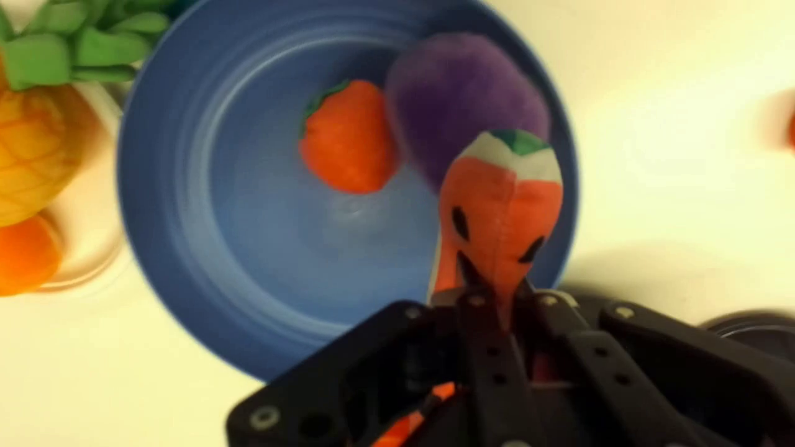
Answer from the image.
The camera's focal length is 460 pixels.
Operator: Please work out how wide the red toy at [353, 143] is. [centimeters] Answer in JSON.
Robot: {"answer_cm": 4.8}
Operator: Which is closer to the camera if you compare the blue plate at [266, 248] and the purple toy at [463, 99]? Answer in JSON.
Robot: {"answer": "purple toy"}
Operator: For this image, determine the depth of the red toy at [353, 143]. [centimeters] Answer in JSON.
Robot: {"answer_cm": 21.2}
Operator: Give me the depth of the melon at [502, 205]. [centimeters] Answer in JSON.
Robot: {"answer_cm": 13.1}
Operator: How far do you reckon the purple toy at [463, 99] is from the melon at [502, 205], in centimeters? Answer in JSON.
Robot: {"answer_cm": 6.5}
